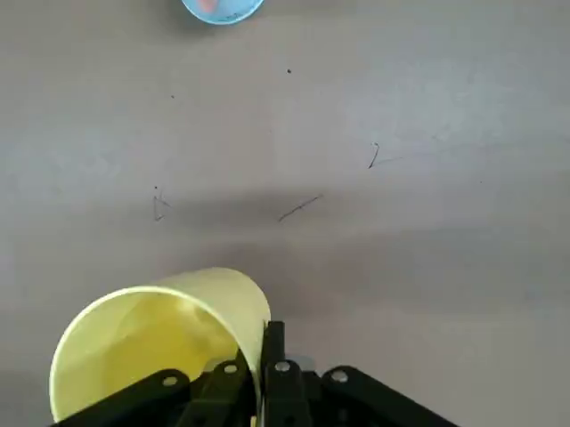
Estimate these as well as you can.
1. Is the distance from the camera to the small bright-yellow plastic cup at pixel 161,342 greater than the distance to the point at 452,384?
No
